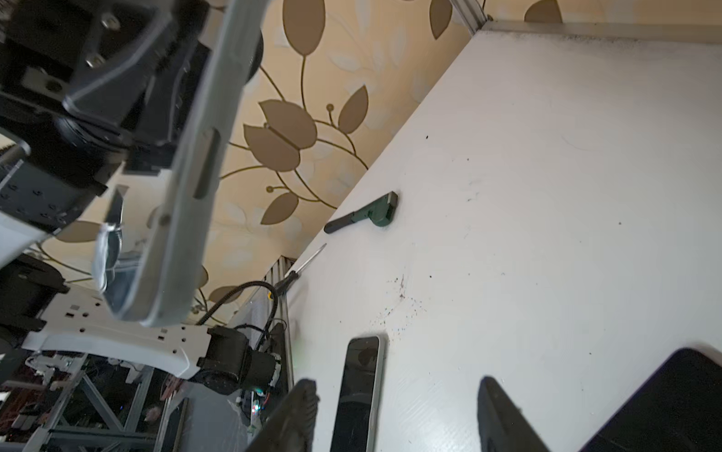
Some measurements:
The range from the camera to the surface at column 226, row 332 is 22 inches.
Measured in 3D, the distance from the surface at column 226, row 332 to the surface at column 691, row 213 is 25 inches.
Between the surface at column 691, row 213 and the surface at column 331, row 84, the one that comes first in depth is the surface at column 691, row 213.
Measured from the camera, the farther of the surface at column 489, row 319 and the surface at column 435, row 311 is the surface at column 435, row 311.
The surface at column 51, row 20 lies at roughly 7 inches from the camera.
